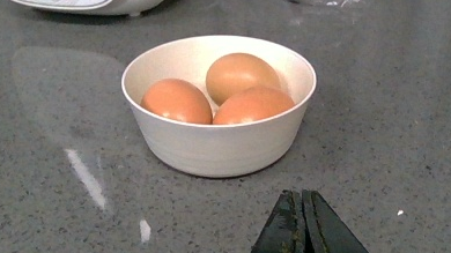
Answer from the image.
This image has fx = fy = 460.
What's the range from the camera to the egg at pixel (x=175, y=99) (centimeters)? ~27 cm.
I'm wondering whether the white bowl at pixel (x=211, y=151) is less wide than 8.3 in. Yes.
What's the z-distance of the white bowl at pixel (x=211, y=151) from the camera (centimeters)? ~25 cm.
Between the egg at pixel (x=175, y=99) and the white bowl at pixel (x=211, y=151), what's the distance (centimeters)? ~4 cm.
